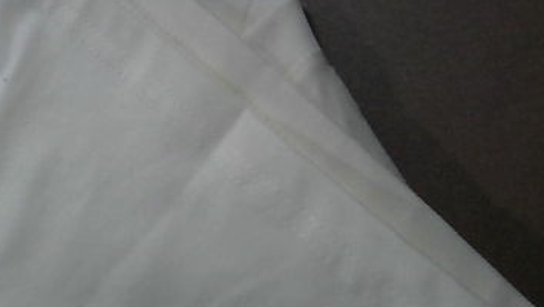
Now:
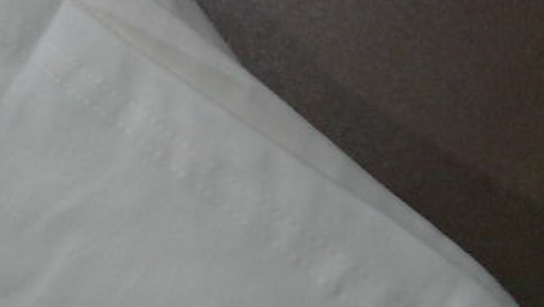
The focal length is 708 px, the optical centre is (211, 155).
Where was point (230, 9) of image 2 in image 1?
[396, 128]
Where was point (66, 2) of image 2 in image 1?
[245, 107]
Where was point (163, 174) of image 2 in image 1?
[330, 273]
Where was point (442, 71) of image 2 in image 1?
out of view
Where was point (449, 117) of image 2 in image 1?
out of view
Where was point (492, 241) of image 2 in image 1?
out of view
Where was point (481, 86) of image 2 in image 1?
out of view
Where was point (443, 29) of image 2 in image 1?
out of view
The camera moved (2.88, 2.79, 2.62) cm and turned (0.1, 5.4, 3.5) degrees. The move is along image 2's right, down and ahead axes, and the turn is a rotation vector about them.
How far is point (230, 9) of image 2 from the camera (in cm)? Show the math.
In image 1: (396, 128)
Lens distortion: small
With the camera's turn undone = (396, 128) rotated by (-0.1, -5.4, -3.5) degrees = (324, 121)
Disparity in y = 121 - 9 = 112 px
Pixels from centre = 121 - 155 = -34 px
Depth = (focal length * move down - pixels from centre * move ahead) / disparity = (708 * 2.79 - (-34) * 2.62) / 112 = (1975.32 - (-89.08)) / 112 = 2064.4 / 112 = 18.4 cm
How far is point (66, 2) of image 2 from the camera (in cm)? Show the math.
In image 1: (245, 107)
Lens distortion: small
With the camera's turn undone = (245, 107) rotated by (-0.1, -5.4, -3.5) degrees = (175, 108)
Disparity in x = 175 - 66 = 109 px
Pixels from centre = 175 - 211 = -36 px
Depth = (focal length * move right - pixels from centre * move ahead) / disparity = (708 * 2.88 - (-36) * 2.62) / 109 = (2039.04 - (-94.32)) / 109 = 2133.36 / 109 = 19.6 cm
